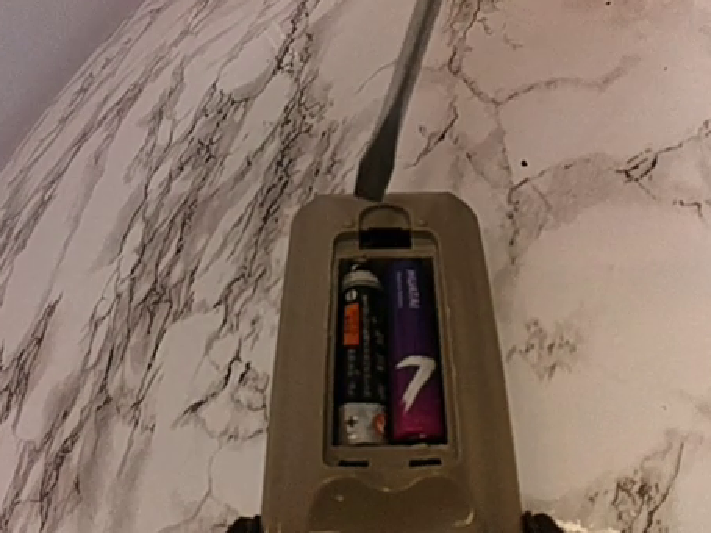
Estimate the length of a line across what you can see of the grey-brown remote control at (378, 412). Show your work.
Actual size ~ 4.6 cm
Opposite edges: (269, 412), (508, 412)
Size in the image = 508 - 269 = 239 px
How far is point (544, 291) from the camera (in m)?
0.130
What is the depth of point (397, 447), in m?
0.091
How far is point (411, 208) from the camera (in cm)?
13.0
